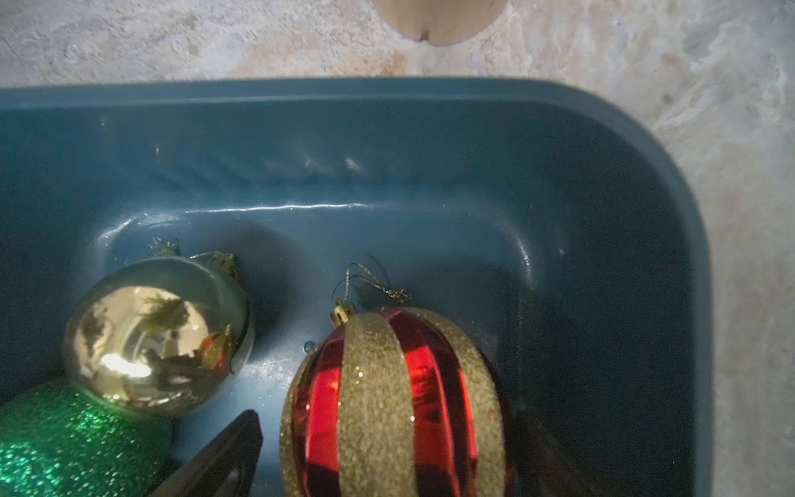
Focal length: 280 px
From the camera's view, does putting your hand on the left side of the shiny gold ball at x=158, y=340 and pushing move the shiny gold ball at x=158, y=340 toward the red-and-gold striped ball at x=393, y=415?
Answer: yes
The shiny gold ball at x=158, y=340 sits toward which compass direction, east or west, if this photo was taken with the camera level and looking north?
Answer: west
